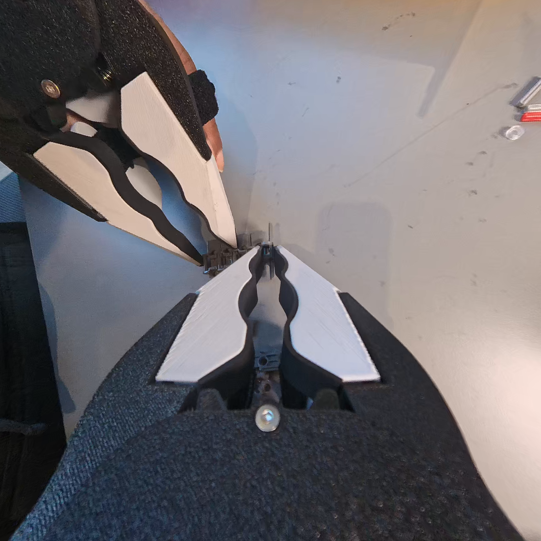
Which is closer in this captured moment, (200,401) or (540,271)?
(200,401)

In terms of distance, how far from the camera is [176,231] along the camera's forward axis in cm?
15.6

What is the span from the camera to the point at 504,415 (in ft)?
0.41

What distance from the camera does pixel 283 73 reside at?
0.19 meters

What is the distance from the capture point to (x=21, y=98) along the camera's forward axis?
91mm

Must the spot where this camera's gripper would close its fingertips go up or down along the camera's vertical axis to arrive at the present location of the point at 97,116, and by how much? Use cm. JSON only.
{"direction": "up", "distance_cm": 6.8}

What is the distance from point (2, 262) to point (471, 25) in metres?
0.42

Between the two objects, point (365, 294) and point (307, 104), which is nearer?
point (365, 294)

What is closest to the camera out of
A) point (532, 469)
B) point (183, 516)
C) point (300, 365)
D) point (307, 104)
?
point (183, 516)

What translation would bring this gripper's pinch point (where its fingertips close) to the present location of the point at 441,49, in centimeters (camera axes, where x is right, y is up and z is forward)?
(12.2, 14.4, 1.0)

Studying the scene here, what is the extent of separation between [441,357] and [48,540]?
0.17 meters

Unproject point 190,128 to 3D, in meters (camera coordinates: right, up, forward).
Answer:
(-0.038, 0.068, 0.109)

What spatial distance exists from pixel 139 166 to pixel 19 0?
87 mm

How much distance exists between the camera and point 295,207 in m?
0.17

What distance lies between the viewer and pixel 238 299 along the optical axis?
0.299ft

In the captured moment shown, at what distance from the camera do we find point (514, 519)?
0.12 metres

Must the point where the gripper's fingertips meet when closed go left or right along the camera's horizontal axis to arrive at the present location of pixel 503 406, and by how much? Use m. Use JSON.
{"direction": "right", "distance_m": 0.131}

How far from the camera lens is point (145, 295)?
0.19 m

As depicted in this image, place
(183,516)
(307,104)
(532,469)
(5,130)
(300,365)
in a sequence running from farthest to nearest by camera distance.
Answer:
(307,104) > (532,469) > (5,130) > (300,365) > (183,516)

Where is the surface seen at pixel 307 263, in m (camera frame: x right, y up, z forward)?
(0.027, 0.005, 0.163)

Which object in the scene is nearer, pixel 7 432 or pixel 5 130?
pixel 5 130

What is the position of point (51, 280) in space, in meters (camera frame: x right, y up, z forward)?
(-0.203, -0.009, 0.211)

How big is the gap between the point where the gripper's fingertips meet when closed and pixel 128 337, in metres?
0.14

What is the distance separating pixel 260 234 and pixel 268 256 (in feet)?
0.10

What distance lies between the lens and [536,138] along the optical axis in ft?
0.47

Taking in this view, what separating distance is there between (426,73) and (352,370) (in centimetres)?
21.4

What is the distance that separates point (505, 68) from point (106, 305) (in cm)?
34.2
